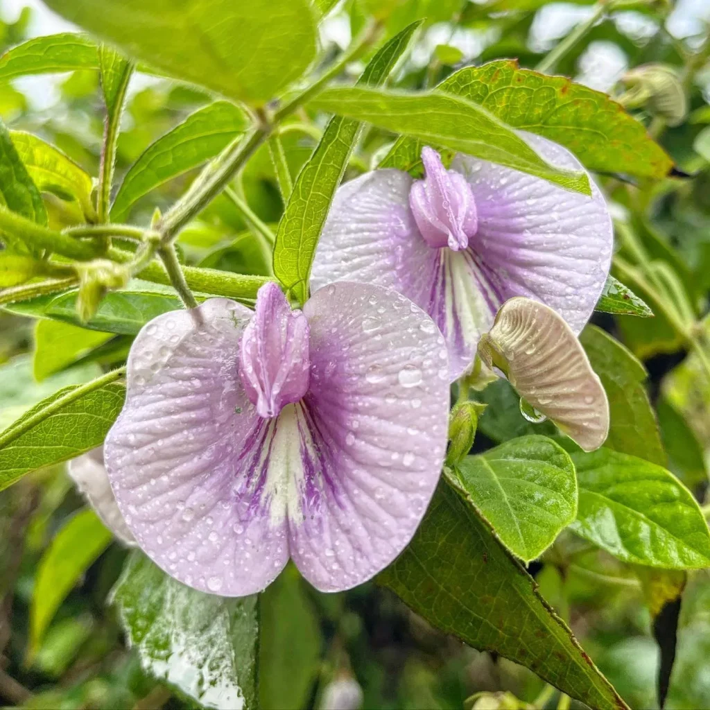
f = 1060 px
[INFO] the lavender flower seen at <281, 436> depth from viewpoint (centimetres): 13
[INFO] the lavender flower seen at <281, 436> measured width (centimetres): 4
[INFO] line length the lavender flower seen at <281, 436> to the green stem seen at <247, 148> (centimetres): 4
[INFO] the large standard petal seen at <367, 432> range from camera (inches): 5
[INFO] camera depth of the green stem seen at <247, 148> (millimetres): 109
